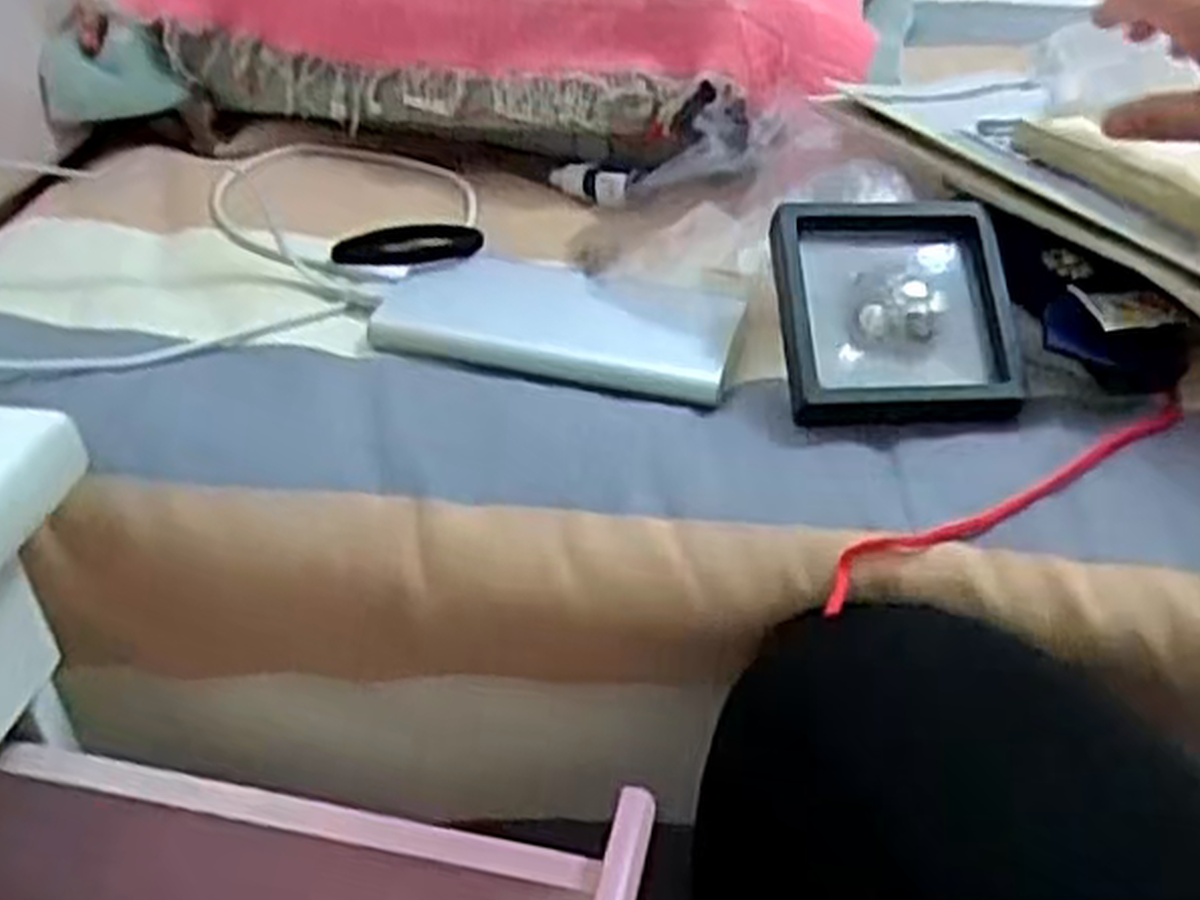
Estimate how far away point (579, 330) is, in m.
0.523
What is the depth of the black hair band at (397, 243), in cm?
57.1
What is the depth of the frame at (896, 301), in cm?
49.9
